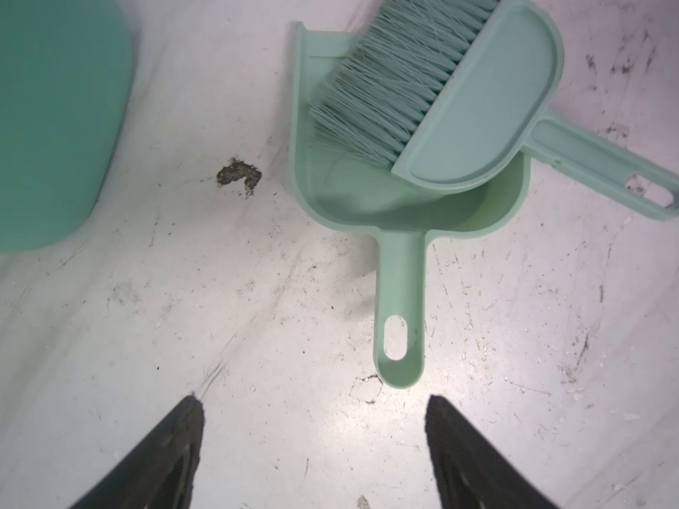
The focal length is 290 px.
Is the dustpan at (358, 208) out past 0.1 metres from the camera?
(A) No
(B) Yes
(B) Yes
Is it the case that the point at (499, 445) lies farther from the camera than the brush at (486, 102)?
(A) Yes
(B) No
(A) Yes
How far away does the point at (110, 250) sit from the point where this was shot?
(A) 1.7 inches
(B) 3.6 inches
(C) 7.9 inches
(C) 7.9 inches
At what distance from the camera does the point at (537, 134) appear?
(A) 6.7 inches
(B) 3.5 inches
(A) 6.7 inches
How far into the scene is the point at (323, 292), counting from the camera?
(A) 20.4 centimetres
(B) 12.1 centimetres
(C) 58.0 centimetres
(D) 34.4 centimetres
(A) 20.4 centimetres
